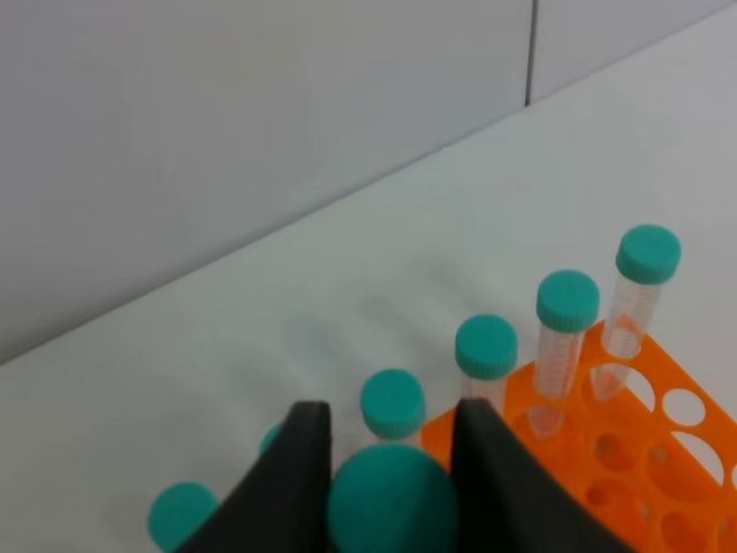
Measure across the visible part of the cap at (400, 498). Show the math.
Actual size ≈ 2.0 cm
Edge pixels: (328, 498), (456, 498)
Apparent size = 456 − 328 = 128 px
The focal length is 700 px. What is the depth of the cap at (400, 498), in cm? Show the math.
Depth = focal length × actual size / apparent size = 700 × 2.0 / 128 = 10.9 cm
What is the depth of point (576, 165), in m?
0.452
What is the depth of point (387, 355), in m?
0.375
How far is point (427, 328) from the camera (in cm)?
38.4
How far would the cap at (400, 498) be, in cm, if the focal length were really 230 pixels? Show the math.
Depth = focal length × actual size / apparent size = 230 × 2.0 / 128 = 3.6 cm
